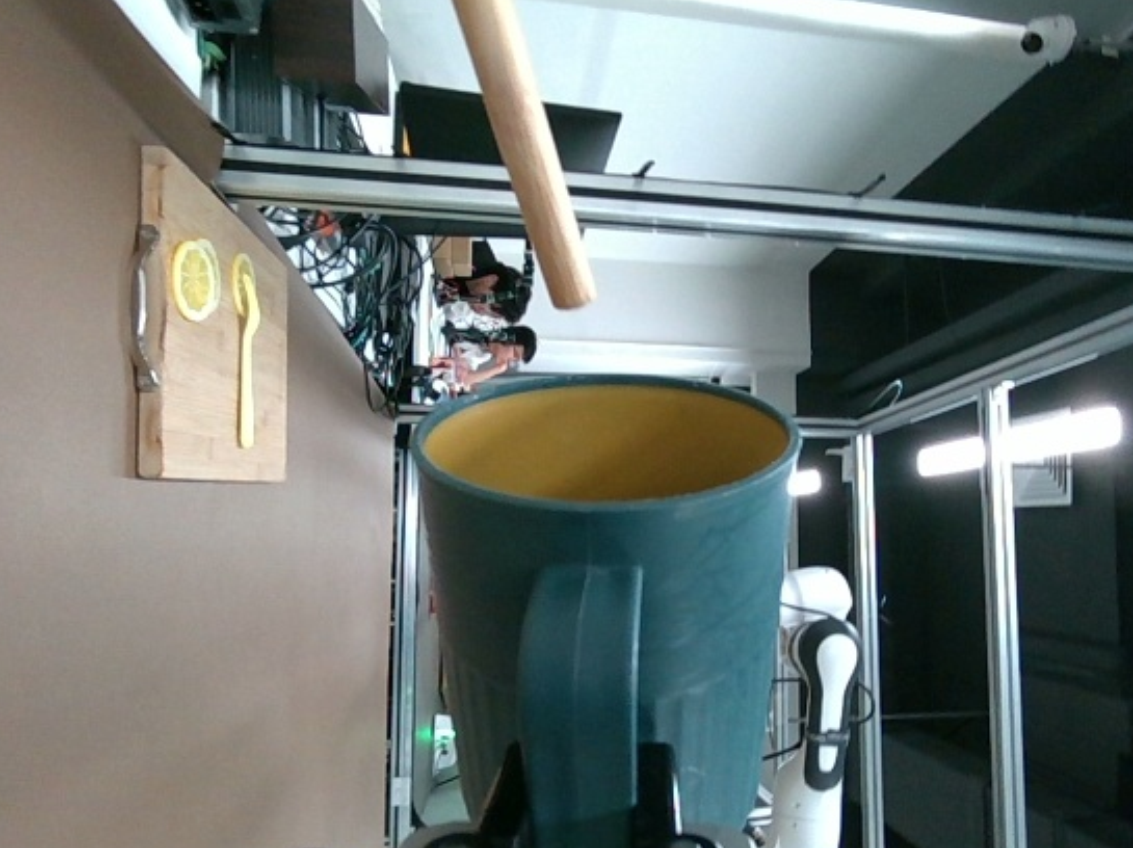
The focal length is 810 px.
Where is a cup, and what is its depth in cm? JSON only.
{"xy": [605, 514], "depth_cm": 13.8}
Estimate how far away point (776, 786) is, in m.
1.23
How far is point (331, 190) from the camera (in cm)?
70.2
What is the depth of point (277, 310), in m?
0.85
